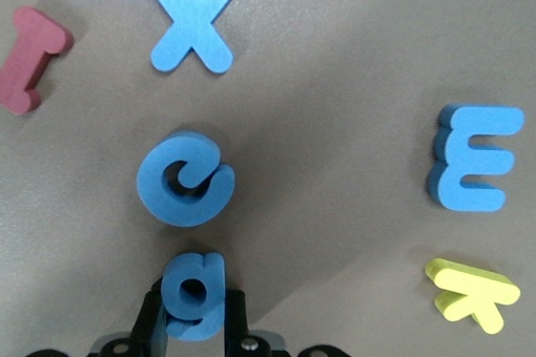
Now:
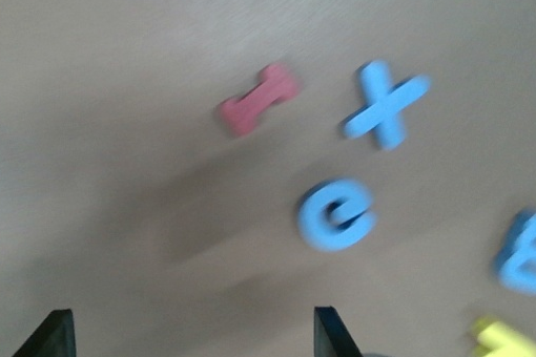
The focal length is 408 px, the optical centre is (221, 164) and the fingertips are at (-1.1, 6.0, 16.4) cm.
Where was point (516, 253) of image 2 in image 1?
[453, 162]
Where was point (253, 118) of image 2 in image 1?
[29, 84]
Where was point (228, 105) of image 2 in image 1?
out of view
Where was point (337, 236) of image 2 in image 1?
[197, 206]
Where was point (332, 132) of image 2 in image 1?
[148, 70]
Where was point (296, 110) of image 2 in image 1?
[92, 56]
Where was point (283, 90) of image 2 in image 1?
[48, 40]
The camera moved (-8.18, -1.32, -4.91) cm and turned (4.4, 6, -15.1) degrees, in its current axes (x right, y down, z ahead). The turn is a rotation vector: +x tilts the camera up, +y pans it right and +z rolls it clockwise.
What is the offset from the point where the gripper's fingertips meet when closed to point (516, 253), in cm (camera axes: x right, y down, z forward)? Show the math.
In image 1: (453, 162)
Lens distortion: small
Without the rotation = (453, 162) rotated by (-4.4, -6, 15.1) degrees = (390, 245)
Disparity in x = 390 - 516 = -126 px
Pixels from centre = 390 - 221 = 169 px
Depth = (focal length × move right - pixels from centre × move ahead) / disparity = (408 × (-8.18) - 169 × (-4.91)) / (-126) = (-3337.44 - (-829.79)) / (-126) = -2507.65 / (-126) = 19.9 cm
Right of the camera ≈ 14.6 cm
Down from the camera ≈ 4.4 cm
From the fingertips = (right, down, depth) - fingertips = (14.6, 4.4, 19.9) - (-1.1, 6.0, 16.4) = (15.7, -1.6, 3.5) cm
Between the fingers? no
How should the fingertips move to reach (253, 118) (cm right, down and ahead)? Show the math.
In image 1: (29, 84)
Lens distortion: small
Without the rotation = (29, 84) rotated by (-4.4, -6, 15.1) degrees = (3, 58)
Disparity in x = 3 - 253 = -250 px
Pixels from centre = 3 - 221 = -218 px
Depth = (focal length × move right - pixels from centre × move ahead) / disparity = (408 × (-8.18) - (-218) × (-4.91)) / (-250) = (-3337.44 - 1070.38) / (-250) = -4407.82 / (-250) = 17.6 cm
Right of the camera = (x - centre x) × depth / focal length = (253 - 221) × 17.6 / 408 = 1.4 cm
Down from the camera = (y - centre y) × depth / focal length = (118 - 164) × 17.6 / 408 = -2.0 cm
From the fingertips = (right, down, depth) - fingertips = (1.4, -2.0, 17.6) - (-1.1, 6.0, 16.4) = (2.5, -8.0, 1.2) cm
Between the fingers? no
